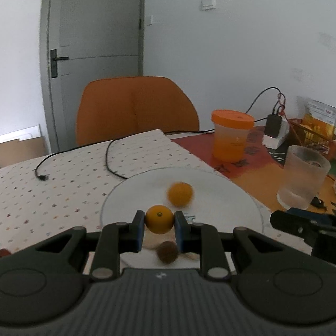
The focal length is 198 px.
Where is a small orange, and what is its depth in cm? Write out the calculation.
Location: (159, 219)
Edges: (159, 205), (159, 234)
Size in the image = 234 - 205 = 29 px
True size ≈ 2.2 cm
Depth = focal length * true size / size in the image = 198 * 2.2 / 29 = 15.0 cm
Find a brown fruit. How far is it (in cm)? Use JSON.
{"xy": [167, 252], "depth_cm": 20.3}
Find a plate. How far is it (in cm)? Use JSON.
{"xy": [229, 192], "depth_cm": 29.0}
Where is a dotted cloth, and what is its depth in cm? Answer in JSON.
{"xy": [17, 192], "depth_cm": 30.6}
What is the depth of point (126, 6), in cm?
123.9
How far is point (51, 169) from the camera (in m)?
0.384
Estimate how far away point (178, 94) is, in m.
0.750
